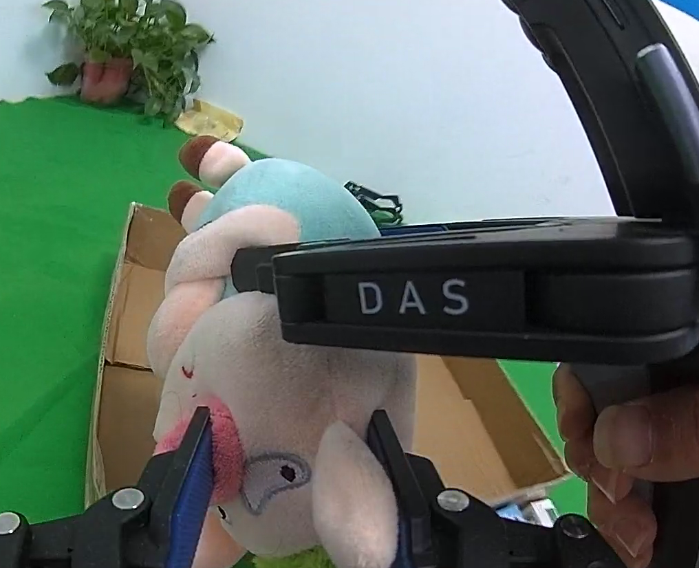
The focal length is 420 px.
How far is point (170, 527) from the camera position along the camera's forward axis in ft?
0.218

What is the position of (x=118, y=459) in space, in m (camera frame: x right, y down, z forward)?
(-0.142, 0.111, 0.219)

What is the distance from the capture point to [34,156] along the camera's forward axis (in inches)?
19.65

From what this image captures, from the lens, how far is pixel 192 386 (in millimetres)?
121

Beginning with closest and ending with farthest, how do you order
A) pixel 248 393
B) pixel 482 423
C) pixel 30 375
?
1. pixel 248 393
2. pixel 30 375
3. pixel 482 423

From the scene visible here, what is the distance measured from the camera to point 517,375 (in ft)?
2.035

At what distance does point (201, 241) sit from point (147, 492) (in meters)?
0.097

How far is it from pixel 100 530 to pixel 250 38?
3.800ft

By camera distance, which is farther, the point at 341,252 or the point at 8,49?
the point at 8,49

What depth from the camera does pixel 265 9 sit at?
36.10 inches

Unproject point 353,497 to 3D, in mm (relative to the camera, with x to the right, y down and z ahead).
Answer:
(2, 46, 83)

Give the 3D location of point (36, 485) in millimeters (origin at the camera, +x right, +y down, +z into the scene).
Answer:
(-186, 123, 181)

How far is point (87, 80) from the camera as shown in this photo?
0.796 metres

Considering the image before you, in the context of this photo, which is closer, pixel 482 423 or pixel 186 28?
pixel 482 423

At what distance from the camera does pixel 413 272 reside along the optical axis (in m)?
0.074

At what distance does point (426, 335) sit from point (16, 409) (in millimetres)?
284

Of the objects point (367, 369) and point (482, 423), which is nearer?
point (367, 369)

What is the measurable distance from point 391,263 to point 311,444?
0.058 m

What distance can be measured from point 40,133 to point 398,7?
830 millimetres

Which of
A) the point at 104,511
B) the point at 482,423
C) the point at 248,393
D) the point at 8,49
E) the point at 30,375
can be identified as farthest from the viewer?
the point at 8,49

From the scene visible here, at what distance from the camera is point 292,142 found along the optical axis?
106.4 cm

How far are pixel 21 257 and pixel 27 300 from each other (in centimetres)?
7.1

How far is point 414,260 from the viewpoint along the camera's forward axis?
0.243ft
